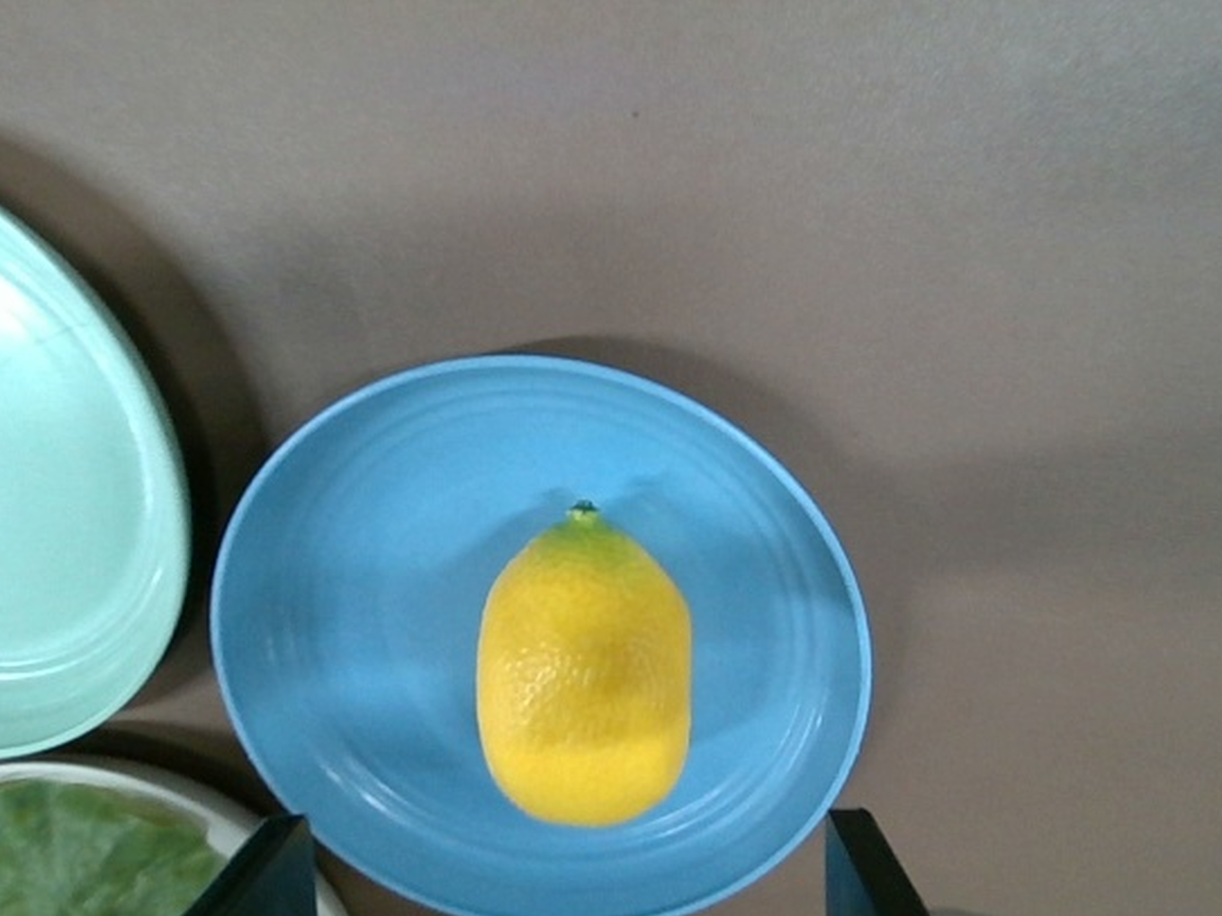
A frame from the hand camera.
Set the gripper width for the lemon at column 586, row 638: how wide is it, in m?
0.056 metres
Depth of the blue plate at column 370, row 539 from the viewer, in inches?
10.6 inches
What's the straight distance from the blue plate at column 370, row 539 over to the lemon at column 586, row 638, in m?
0.088 metres
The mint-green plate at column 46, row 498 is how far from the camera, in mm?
274 millimetres
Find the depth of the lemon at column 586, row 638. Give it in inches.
8.6 inches
